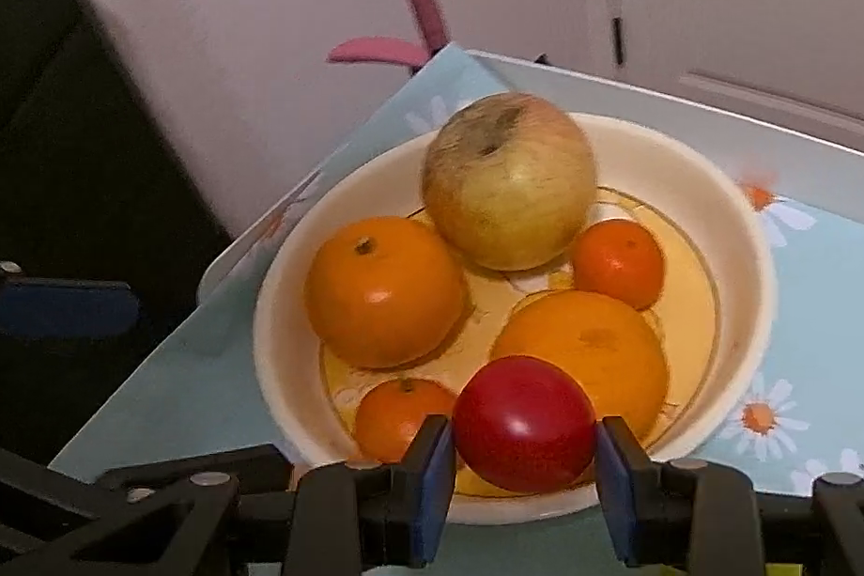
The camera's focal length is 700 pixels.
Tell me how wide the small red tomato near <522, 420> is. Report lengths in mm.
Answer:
29 millimeters
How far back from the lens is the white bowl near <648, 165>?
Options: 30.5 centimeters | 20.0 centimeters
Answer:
30.5 centimeters
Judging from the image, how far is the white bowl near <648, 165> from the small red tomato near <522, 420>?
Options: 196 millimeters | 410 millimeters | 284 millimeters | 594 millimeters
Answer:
196 millimeters
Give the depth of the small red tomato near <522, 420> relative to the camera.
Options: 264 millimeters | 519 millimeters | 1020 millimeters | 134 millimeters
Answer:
134 millimeters
